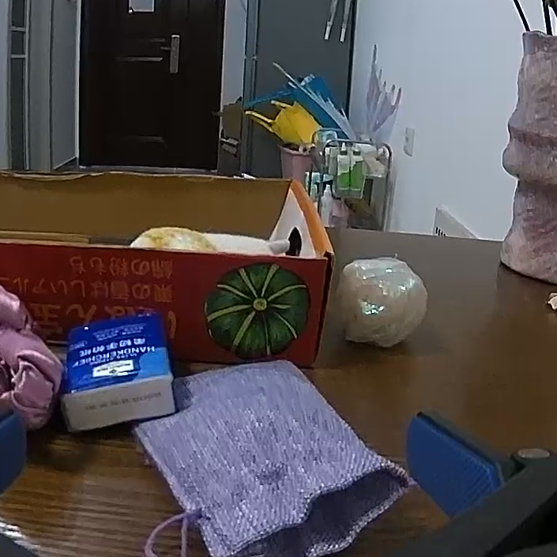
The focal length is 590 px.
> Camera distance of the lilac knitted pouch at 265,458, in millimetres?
211
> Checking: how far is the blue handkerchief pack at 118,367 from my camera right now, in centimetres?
27
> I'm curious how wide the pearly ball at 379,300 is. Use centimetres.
6
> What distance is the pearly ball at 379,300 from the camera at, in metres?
0.35
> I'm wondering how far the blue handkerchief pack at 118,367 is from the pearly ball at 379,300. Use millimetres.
168
